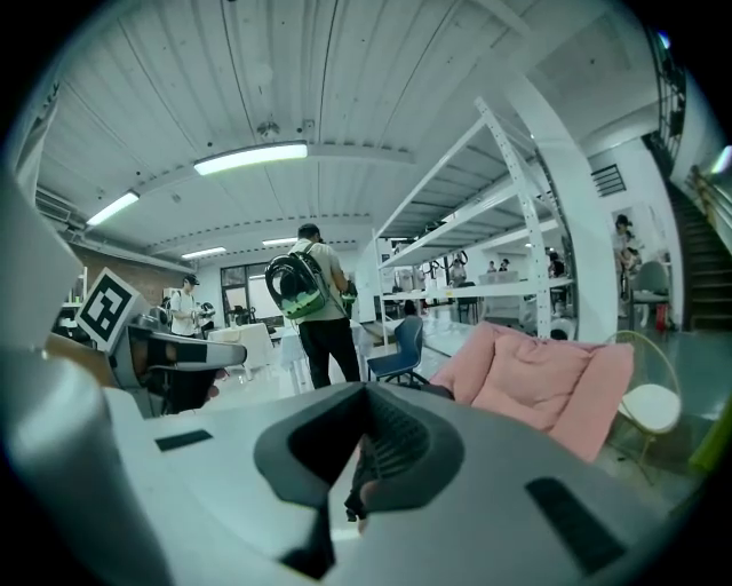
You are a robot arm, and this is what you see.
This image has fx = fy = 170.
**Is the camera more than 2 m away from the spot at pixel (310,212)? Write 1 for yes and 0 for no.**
1

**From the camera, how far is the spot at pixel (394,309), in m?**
5.32 m

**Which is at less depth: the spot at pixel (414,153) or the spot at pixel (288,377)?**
the spot at pixel (414,153)

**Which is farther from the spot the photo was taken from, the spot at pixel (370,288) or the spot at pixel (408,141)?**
the spot at pixel (370,288)

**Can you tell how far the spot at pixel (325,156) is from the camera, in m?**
1.60 m

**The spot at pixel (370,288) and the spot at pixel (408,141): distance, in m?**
3.87 m

